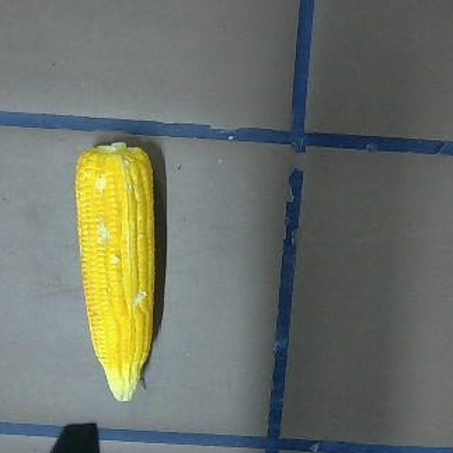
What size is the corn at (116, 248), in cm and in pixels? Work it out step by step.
Real size: about 18.2 cm
Opposite edges: (112, 145), (122, 400)
Size in pixels = sqrt((122 - 112)^2 + (400 - 145)^2) = 255 px
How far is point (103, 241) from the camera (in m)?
0.42
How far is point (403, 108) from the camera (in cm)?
45.8
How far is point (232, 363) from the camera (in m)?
0.49
